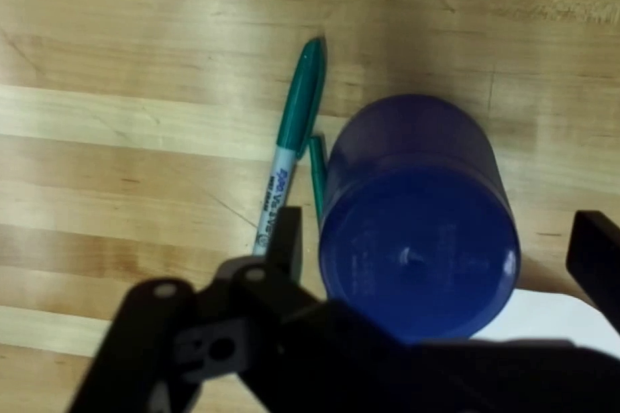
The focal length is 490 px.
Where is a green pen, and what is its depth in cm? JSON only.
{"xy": [309, 75], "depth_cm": 22.5}
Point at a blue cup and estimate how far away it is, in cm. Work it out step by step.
Location: (419, 244)
Edge pixels: (321, 226), (509, 209)
Size in the image = √((509 - 321)² + (226 - 209)²) = 189 px
Real size ≈ 5.5 cm
Depth = focal length · real size / size in the image = 490 · 5.5 / 189 = 14.3 cm
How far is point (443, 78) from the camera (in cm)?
22.7
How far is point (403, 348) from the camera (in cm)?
8.5
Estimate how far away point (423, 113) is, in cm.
19.7
